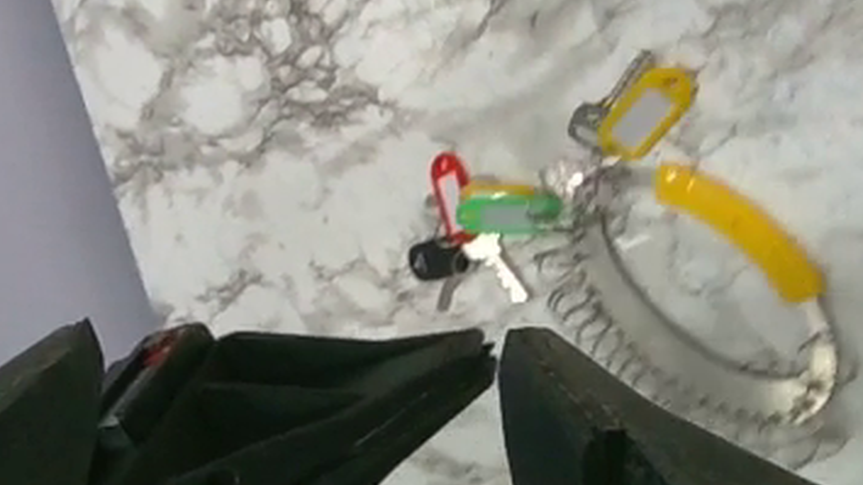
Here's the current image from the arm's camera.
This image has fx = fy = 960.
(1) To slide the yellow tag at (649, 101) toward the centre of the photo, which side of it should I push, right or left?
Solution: Right.
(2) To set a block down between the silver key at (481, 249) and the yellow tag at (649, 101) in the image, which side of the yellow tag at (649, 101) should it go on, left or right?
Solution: Left.
